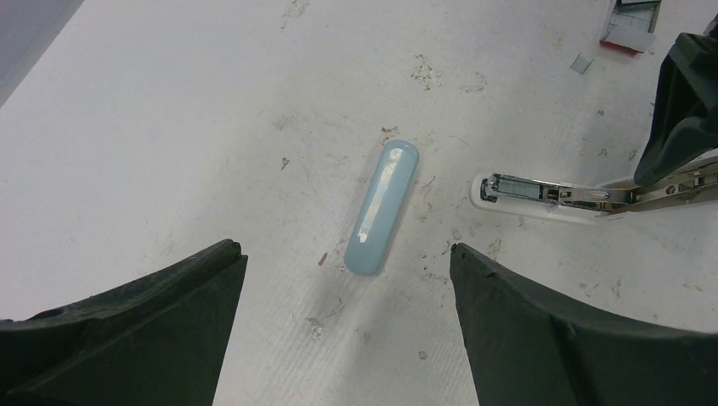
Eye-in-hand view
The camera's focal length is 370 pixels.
Work out how far the surface at (291, 140) is from the camera's viewpoint. Measure in millimetres. Leave out the unit.
332
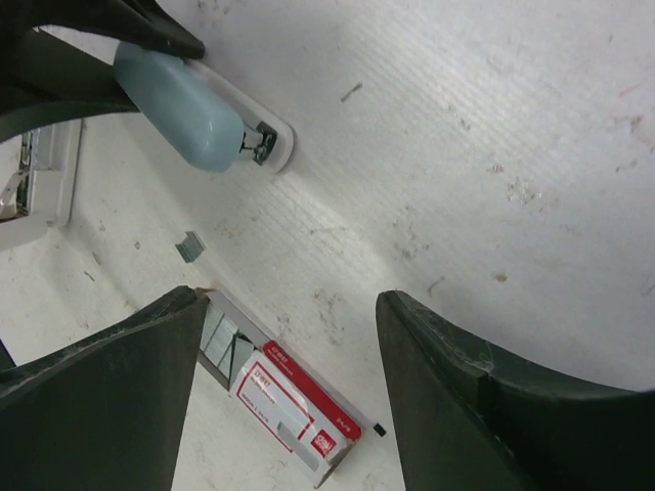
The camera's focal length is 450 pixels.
Work out how far the surface at (244, 129) is from the camera's viewpoint. Measure in millimetres. Leave out the unit.
198
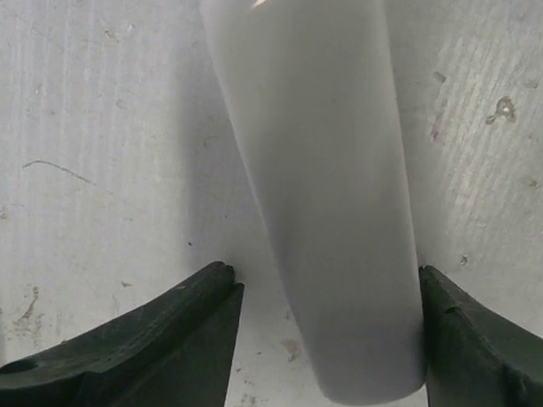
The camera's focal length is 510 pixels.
Work out how far the surface at (226, 137) is from the camera's viewpoint. Measure in millimetres. Leave out the unit.
140
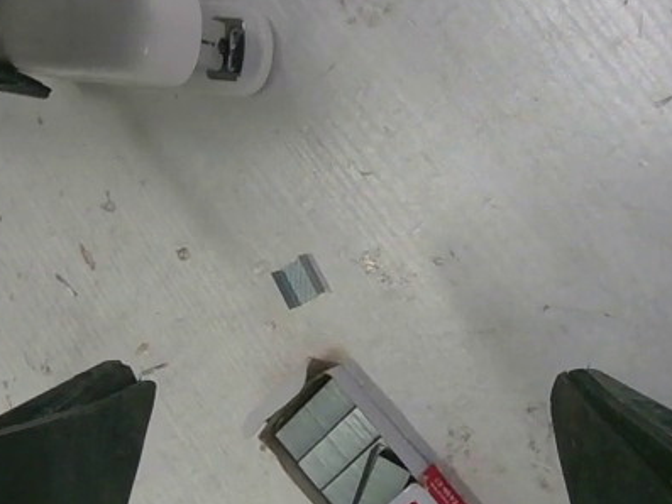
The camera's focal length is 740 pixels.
Work out how far the surface at (622, 49) is from the camera's viewpoint. Measure in millimetres. Leave out the unit.
206
